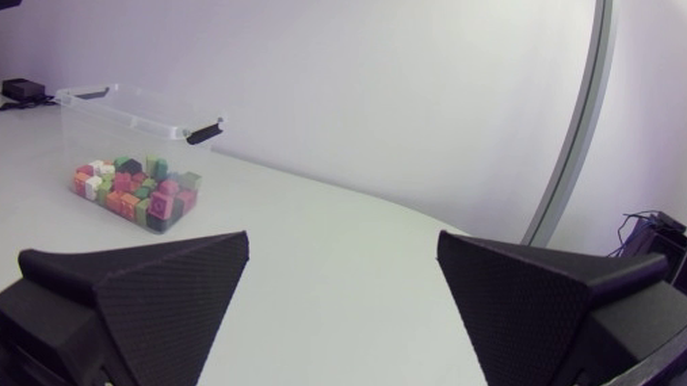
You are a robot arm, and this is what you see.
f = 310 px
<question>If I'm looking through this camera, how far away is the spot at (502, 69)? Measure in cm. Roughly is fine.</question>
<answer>Looks like 73 cm.</answer>
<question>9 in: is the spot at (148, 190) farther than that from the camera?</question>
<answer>yes</answer>
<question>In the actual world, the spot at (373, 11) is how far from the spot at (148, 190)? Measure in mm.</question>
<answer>The distance is about 656 mm.</answer>
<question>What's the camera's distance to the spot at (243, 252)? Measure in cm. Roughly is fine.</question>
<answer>Roughly 10 cm.</answer>
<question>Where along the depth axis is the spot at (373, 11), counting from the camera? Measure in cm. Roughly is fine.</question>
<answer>The camera is 68 cm from the spot at (373, 11).</answer>
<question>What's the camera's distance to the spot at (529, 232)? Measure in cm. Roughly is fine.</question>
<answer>The spot at (529, 232) sits about 68 cm away.</answer>
